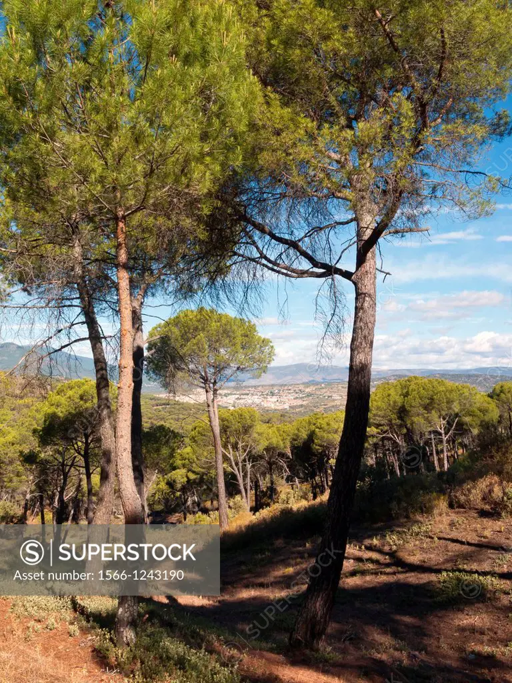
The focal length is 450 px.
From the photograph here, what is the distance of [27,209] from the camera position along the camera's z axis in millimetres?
5168

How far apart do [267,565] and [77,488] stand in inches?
557

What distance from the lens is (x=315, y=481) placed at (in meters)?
31.6

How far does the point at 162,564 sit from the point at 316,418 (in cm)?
1825

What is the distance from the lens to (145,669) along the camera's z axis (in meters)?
3.83

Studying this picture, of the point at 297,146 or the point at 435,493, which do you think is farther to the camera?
the point at 435,493

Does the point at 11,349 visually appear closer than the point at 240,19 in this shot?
No

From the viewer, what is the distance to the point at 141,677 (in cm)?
370

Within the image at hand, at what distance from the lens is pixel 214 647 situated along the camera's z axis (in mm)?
4703

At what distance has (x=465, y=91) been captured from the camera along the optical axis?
506 centimetres

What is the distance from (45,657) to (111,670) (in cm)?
61

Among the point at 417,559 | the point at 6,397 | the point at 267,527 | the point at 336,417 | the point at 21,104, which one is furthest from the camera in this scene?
the point at 336,417

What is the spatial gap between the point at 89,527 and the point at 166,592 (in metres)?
2.49

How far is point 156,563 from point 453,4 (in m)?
12.7

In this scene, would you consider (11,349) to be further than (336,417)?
No

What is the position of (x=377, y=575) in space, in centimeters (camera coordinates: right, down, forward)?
(193, 373, 721)

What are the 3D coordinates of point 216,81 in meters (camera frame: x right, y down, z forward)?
(-0.40, -2.64, 4.59)

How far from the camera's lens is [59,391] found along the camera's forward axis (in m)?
15.2

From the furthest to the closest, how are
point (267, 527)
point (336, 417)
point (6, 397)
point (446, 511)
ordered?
point (336, 417), point (6, 397), point (267, 527), point (446, 511)

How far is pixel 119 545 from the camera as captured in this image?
264 inches

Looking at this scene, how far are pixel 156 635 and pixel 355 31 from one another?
6666 millimetres

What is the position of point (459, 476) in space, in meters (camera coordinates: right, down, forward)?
(4.28, 2.84, 9.51)

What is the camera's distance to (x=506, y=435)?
9.97m
